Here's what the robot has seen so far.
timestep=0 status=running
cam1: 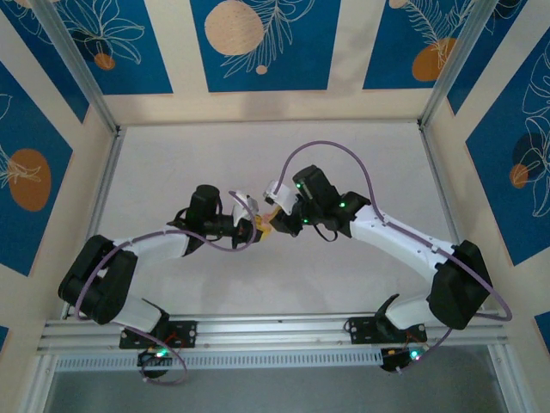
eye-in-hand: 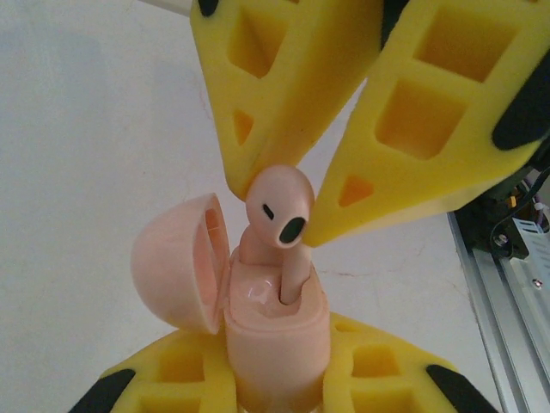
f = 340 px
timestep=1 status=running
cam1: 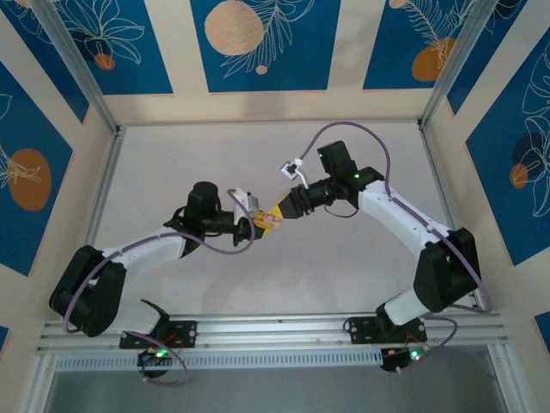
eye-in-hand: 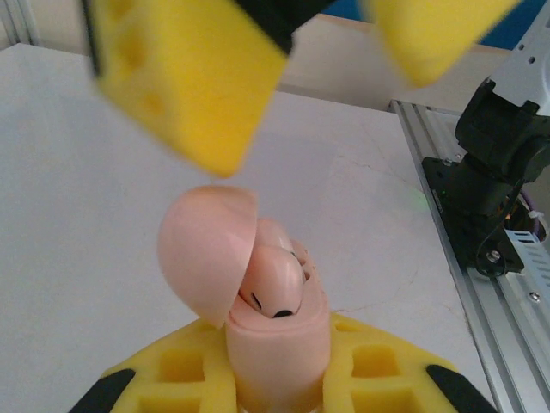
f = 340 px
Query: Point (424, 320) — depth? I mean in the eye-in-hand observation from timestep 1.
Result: about 30.0 cm
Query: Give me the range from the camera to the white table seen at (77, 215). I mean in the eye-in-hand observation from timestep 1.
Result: about 33.2 cm
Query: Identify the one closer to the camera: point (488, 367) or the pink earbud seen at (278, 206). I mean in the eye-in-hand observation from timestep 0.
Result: the pink earbud seen at (278, 206)
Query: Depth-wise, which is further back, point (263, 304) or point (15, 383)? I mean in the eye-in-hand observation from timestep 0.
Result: point (15, 383)
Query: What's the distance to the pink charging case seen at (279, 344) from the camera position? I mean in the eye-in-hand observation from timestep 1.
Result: about 5.5 cm
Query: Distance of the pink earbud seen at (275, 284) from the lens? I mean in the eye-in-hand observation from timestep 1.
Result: about 5.9 cm
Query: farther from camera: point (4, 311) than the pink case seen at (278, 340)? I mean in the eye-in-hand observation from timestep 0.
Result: yes
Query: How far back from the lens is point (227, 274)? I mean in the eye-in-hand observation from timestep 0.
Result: about 7.0 cm
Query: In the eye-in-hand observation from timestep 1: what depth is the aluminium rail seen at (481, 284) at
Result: about 34.3 cm
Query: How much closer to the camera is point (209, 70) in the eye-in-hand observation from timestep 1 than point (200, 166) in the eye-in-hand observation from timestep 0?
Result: 25.5 cm
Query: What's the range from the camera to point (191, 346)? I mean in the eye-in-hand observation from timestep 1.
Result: about 6.8 cm
